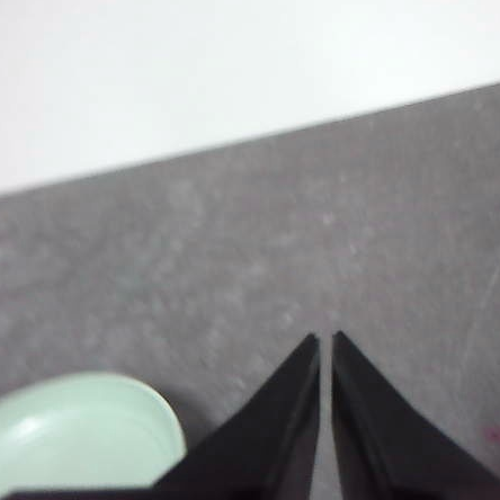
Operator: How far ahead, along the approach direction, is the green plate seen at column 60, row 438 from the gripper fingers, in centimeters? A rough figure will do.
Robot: 15 centimeters
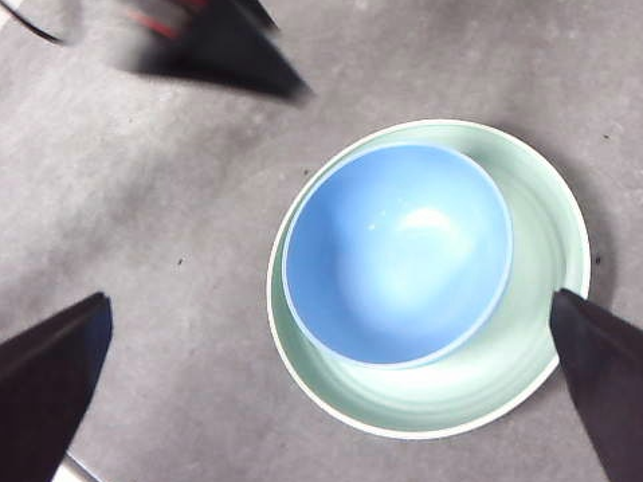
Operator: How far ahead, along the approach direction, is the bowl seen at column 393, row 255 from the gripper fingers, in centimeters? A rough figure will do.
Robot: 24 centimeters
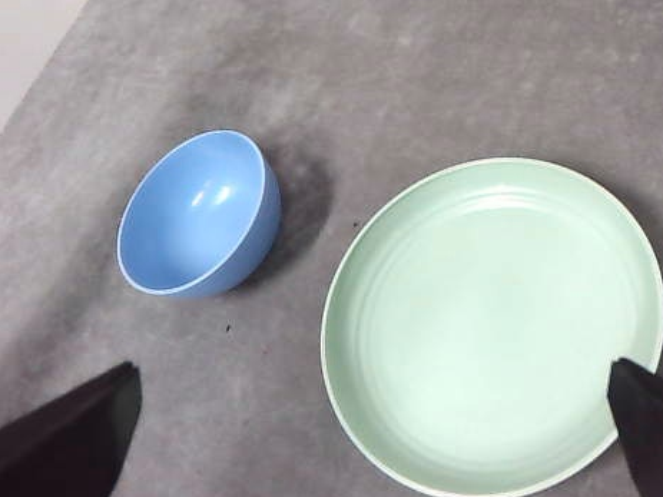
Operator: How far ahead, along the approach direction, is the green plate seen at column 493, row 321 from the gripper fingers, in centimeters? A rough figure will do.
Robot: 23 centimeters
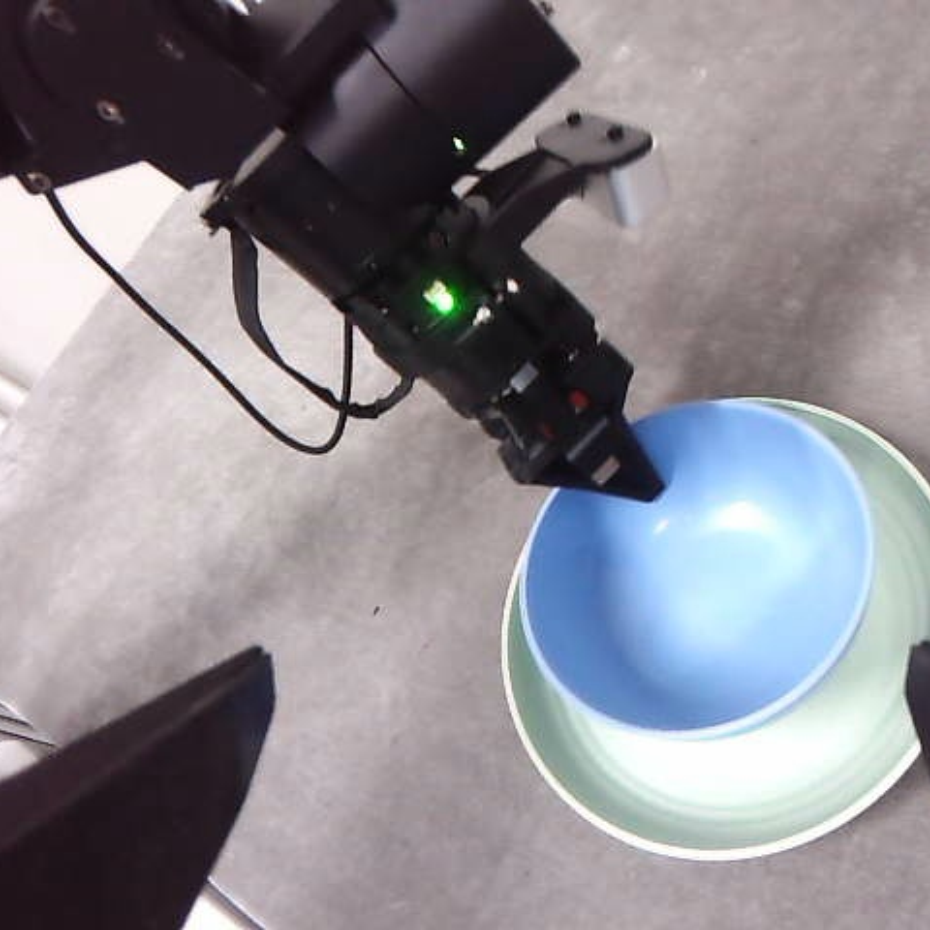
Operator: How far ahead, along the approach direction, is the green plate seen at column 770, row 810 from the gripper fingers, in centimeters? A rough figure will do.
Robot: 16 centimeters
